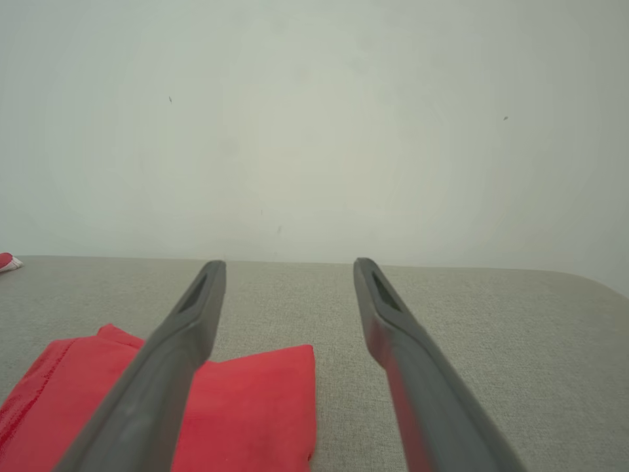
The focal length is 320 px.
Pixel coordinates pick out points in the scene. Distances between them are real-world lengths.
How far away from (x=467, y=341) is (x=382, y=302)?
0.264 m

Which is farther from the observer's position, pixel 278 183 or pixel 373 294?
pixel 278 183

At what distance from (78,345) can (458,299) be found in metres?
0.386

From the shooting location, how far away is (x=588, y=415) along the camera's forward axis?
227mm

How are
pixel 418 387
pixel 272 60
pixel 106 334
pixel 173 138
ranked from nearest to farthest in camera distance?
pixel 418 387 → pixel 106 334 → pixel 272 60 → pixel 173 138

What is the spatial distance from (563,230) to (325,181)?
0.433m

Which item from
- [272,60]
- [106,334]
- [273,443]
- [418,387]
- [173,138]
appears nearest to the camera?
[418,387]

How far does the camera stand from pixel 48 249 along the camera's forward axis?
2.360 ft

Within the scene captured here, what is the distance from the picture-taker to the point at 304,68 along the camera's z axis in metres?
0.547

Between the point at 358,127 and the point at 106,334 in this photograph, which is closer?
the point at 106,334

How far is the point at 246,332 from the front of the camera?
31.3 cm

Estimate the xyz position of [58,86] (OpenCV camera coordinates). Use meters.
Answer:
(-0.489, -0.287, 0.602)

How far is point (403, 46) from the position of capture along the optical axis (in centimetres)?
52.3

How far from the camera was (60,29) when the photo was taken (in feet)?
1.876

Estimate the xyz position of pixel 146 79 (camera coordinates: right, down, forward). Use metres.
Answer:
(-0.301, -0.281, 0.580)

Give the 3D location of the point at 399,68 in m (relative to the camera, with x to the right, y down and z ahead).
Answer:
(0.135, -0.266, 0.532)

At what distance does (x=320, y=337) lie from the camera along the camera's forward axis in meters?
0.307

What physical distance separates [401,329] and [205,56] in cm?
61.6

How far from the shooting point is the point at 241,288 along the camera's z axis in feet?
1.308

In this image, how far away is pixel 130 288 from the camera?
399 millimetres

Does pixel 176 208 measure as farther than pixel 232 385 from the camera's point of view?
Yes

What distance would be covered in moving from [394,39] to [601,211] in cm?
45.8

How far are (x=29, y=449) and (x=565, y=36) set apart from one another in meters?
0.766
